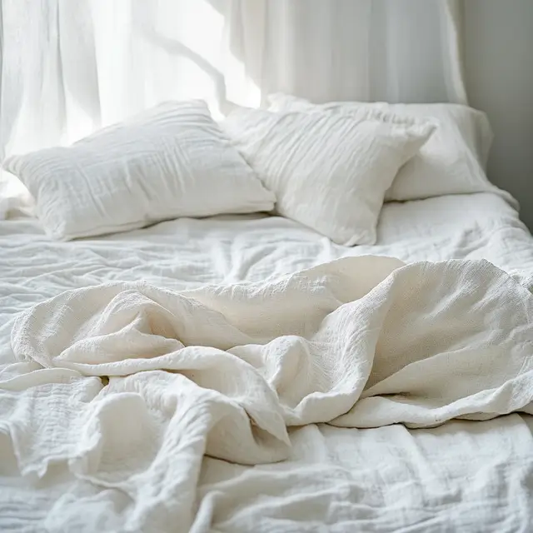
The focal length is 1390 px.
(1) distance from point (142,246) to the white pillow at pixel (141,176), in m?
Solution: Close to 0.261 m.
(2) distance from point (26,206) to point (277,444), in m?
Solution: Close to 1.495 m.
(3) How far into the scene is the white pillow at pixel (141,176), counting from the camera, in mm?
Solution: Somewhere near 3649 mm.
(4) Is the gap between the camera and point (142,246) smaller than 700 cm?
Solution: yes
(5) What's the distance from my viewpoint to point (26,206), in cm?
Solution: That's 374.7 cm.
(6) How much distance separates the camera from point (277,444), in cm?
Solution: Roughly 250.1 cm.
